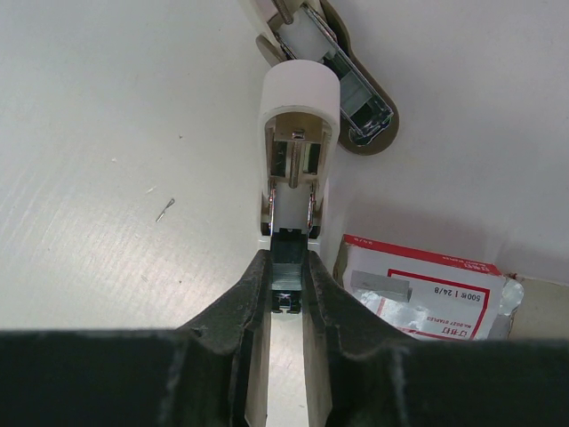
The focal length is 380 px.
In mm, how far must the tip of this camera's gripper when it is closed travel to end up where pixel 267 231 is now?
13

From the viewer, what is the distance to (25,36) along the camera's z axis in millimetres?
161

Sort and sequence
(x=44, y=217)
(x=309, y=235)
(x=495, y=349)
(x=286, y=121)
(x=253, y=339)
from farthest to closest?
1. (x=44, y=217)
2. (x=309, y=235)
3. (x=286, y=121)
4. (x=253, y=339)
5. (x=495, y=349)

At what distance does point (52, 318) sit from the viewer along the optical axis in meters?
0.177

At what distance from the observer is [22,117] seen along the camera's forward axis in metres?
0.166

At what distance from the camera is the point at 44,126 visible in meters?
0.166

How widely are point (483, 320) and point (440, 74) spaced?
10.4cm

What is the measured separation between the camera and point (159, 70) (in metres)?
0.162

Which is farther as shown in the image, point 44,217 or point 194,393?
point 44,217

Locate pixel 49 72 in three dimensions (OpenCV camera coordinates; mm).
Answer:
(-100, -60, 163)

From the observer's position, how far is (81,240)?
0.564 ft

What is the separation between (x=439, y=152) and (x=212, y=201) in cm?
10.1

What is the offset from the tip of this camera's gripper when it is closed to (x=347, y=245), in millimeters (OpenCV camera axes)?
(24, -4, 5)

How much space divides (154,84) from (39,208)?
0.075 metres

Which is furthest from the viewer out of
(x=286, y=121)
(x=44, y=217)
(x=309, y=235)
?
(x=44, y=217)

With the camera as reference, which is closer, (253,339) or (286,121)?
(253,339)

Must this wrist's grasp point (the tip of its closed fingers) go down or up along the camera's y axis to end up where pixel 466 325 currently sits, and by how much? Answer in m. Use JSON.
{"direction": "down", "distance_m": 0.029}

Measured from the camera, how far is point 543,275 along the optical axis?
0.556 ft

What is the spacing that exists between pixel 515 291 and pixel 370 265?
63mm

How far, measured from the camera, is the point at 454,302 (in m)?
0.153

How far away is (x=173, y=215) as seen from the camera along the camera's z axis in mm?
170

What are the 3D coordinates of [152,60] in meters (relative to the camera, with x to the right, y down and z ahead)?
(-0.056, -0.064, 0.162)

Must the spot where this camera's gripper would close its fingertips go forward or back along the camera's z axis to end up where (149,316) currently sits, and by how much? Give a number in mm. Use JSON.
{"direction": "forward", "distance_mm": 26}

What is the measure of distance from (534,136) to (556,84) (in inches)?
0.90

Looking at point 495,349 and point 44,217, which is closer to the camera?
point 495,349

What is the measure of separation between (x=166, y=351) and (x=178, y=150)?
143 millimetres

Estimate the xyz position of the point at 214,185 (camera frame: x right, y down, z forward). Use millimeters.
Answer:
(-30, -12, 168)
